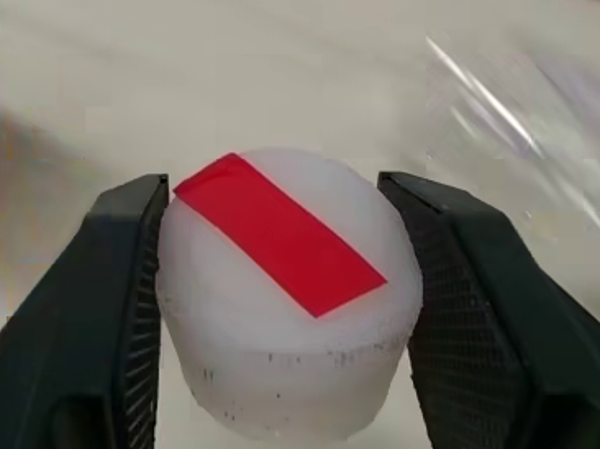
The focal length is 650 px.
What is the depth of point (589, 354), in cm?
6.1
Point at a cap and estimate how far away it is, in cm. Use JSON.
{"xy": [289, 290], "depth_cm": 7.6}
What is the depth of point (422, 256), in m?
0.083
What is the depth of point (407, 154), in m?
0.253
